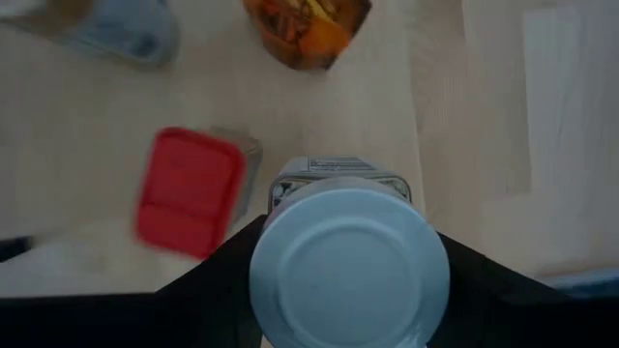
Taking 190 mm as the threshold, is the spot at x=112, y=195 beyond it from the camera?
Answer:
Yes.
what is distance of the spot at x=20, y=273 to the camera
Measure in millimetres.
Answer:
Roughly 241 mm.
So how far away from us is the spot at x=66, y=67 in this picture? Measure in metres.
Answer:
Roughly 0.220 m.
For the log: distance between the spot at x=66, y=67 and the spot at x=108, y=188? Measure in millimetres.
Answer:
Roughly 91 mm.
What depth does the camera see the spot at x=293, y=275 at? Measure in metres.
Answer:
Roughly 0.068 m.
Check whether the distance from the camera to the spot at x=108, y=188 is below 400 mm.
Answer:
Yes.
